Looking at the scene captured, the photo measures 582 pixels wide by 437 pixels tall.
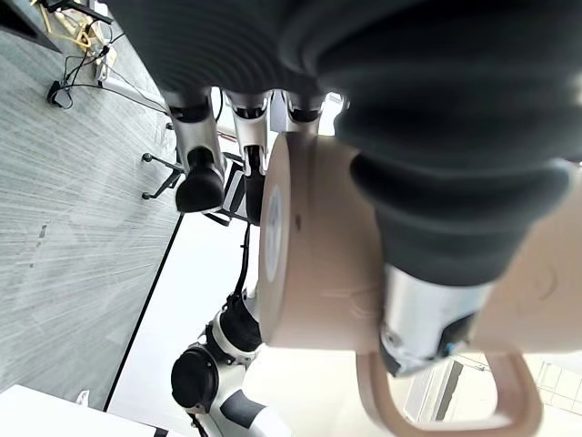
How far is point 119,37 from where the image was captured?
4.129 feet

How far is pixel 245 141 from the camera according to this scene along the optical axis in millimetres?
144

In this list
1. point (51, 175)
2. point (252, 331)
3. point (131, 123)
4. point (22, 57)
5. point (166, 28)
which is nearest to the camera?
point (166, 28)

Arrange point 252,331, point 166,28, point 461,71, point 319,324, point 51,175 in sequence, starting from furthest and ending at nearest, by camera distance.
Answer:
1. point 51,175
2. point 252,331
3. point 319,324
4. point 166,28
5. point 461,71

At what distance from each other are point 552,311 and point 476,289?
0.173 feet

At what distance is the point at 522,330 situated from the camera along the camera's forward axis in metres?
0.094

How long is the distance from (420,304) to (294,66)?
0.211 ft

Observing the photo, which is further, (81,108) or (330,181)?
(81,108)

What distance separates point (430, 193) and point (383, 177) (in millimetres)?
10

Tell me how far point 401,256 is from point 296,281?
0.032m

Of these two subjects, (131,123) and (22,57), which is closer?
(22,57)

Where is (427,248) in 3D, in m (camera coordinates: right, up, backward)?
(0.028, -0.003, -0.060)

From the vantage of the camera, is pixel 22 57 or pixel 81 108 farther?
pixel 81 108

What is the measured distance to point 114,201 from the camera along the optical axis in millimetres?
1716

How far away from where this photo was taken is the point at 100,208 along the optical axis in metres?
1.612

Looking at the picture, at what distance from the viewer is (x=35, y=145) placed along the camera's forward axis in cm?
103.4

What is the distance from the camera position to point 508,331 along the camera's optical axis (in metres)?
0.094

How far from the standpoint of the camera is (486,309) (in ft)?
0.302

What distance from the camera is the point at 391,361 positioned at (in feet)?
0.282

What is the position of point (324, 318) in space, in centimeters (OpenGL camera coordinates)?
(0.9, -2.6, -8.7)

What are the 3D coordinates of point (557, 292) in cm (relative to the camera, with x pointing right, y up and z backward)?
(8.4, -1.9, -9.0)

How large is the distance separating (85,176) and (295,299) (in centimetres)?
167.7

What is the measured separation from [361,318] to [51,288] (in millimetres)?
1855
